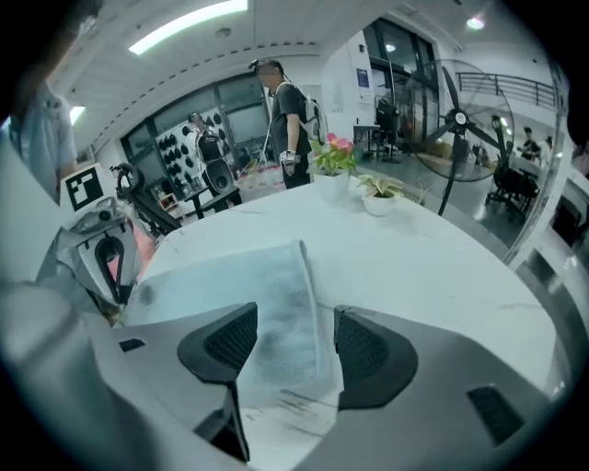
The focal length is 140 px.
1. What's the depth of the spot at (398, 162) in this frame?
233.3 centimetres
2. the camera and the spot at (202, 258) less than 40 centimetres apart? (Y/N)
Y
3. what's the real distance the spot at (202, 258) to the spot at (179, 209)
346.1 centimetres
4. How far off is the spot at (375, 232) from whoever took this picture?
21.7 centimetres
